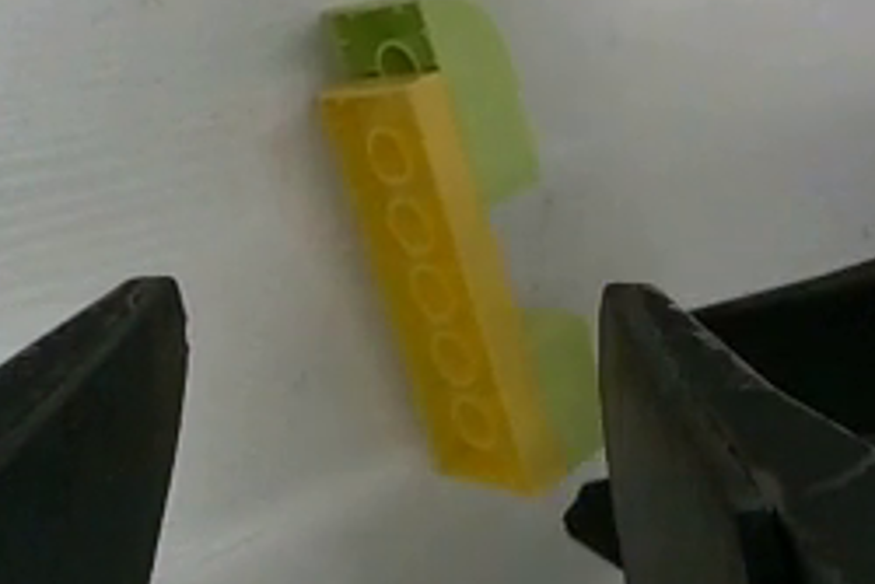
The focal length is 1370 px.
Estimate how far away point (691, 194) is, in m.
0.38
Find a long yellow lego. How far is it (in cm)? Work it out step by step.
Location: (397, 138)
Edge pixels: (377, 81), (510, 486)
Size in pixels = √((510 - 377)² + (486 - 81)²) = 426 px
Physical size ≈ 9.4 cm
Distance = focal length × physical size / size in pixels = 1370 × 9.4 / 426 = 30.2 cm
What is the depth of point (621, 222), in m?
0.36
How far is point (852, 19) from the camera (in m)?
0.44
